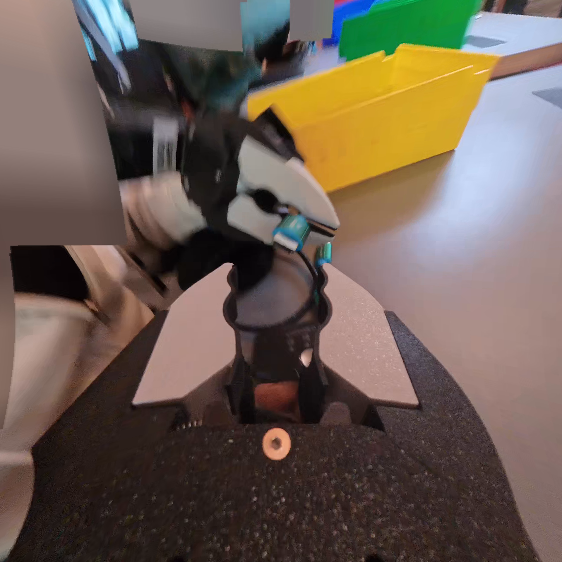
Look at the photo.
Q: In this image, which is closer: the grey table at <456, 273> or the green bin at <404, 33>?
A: The grey table.
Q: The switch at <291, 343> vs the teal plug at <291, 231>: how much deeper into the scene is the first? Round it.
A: ~4 cm.
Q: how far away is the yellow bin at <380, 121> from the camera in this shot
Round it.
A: ~29 cm.
